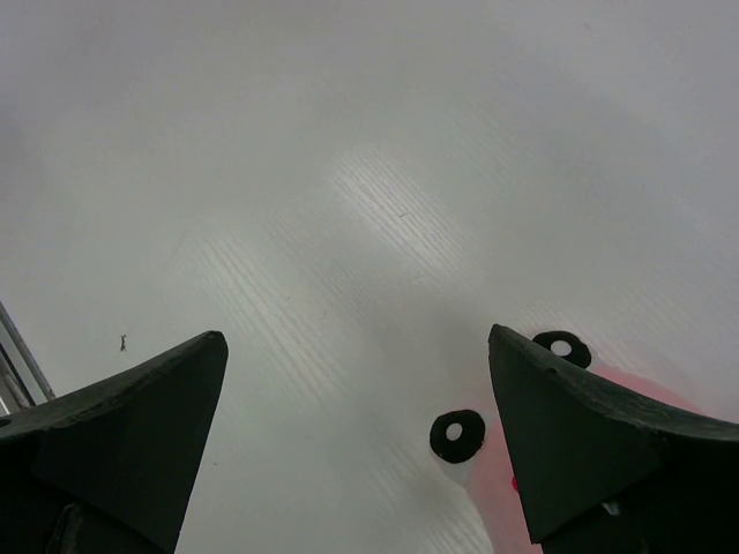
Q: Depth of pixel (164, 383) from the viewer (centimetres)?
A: 10.5 cm.
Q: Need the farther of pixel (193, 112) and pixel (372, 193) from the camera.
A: Pixel (193, 112).
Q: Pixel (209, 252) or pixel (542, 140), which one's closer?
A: Pixel (542, 140).
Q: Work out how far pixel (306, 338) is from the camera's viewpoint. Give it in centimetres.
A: 30.3 cm.
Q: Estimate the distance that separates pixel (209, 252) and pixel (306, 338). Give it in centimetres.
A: 9.9 cm.
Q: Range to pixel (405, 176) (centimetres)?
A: 30.2 cm.
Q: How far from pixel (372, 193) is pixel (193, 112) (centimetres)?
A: 16.3 cm.
